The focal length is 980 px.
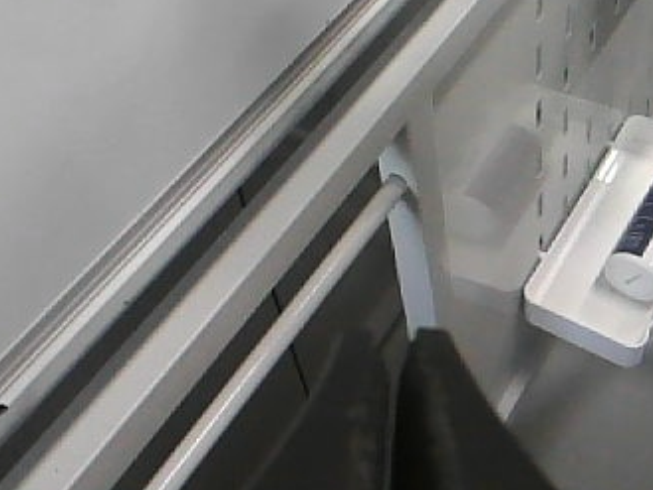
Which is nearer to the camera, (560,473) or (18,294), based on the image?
(18,294)

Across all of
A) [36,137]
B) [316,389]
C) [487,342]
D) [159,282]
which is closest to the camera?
[316,389]

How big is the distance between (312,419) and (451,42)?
322 mm

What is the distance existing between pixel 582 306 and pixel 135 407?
16.16 inches

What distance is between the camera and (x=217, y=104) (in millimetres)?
278

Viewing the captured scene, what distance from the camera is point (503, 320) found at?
2.068ft

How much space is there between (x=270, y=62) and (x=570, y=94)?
1.142 ft

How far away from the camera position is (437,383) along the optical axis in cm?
9.9

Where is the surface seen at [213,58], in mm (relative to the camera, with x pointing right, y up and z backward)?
(-31, 52, -269)

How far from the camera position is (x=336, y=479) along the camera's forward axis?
83 mm

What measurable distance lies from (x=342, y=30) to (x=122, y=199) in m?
0.102

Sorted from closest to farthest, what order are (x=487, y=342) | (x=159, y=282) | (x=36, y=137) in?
(x=36, y=137)
(x=159, y=282)
(x=487, y=342)

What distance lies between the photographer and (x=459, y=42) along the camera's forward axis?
0.399 m

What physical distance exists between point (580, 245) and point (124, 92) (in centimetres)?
48.5

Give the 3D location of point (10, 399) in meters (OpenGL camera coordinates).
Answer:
(-0.076, -0.037, -0.251)

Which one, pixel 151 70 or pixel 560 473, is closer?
pixel 151 70

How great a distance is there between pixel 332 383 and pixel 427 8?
0.312 meters

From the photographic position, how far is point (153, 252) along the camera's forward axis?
10.74 inches

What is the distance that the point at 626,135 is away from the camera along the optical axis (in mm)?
731

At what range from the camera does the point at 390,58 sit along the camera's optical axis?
374 mm

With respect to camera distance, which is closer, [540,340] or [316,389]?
[316,389]

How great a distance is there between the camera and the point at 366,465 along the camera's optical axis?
0.085m

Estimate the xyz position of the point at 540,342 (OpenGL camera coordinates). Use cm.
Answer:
(15.5, -7.0, -71.5)
